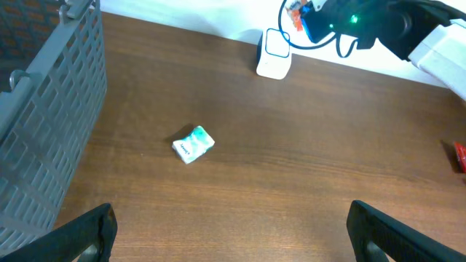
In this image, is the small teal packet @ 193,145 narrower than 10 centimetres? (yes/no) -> yes
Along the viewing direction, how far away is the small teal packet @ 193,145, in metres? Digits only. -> 0.486
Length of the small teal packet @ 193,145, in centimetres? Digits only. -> 7.4
